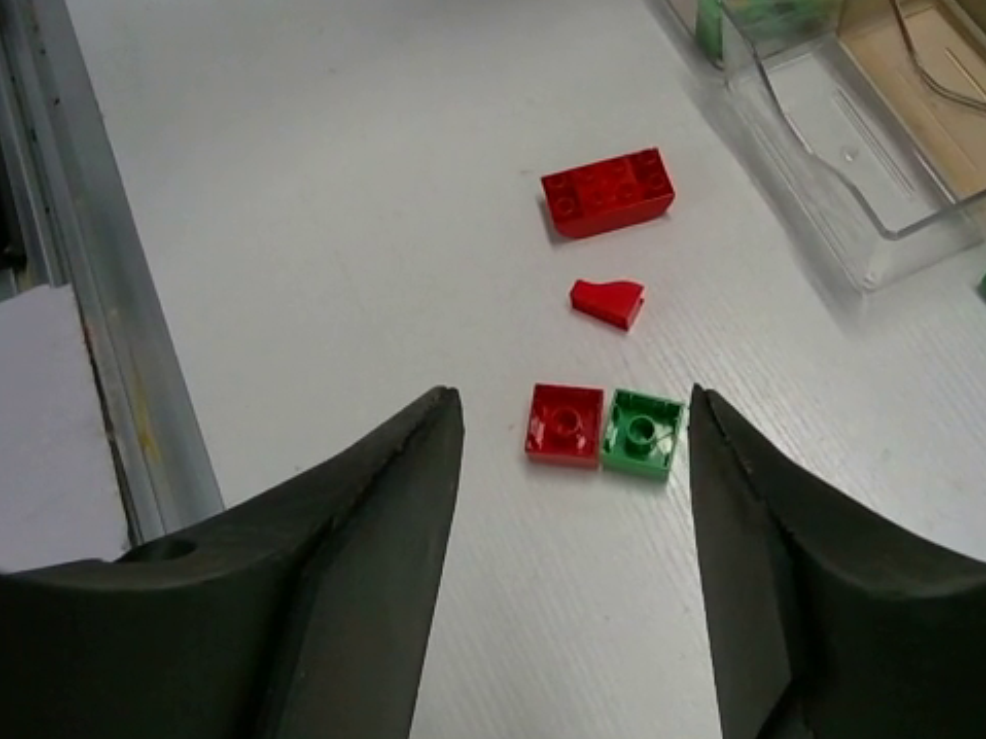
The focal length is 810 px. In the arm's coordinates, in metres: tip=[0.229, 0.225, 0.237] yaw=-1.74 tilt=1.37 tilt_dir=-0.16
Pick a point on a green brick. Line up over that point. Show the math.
Green brick: pixel (641, 439)
Where the gripper would land: (610, 596)
Gap right in the picture ≈ 0.014 m
Gap up in the picture ≈ 0.066 m
Picture right, in the arm's axes = (cos(yaw), sin(yaw)) = (cos(-1.74), sin(-1.74)) = (-0.168, -0.986)
Picture up, in the arm's axes = (-sin(yaw), cos(yaw)) = (0.986, -0.168)
Move = gap right · picture right + gap up · picture up = 0.014 · (-0.168, -0.986) + 0.066 · (0.986, -0.168) = (0.063, -0.025) m
Target = tip + move = (0.229, 0.225) + (0.063, -0.025) = (0.292, 0.200) m
Length of the move = √(0.063² + (-0.025)²) = 0.068 m
Lined up already (within 0.02 m)? 0.068 ≥ 0.02, so no
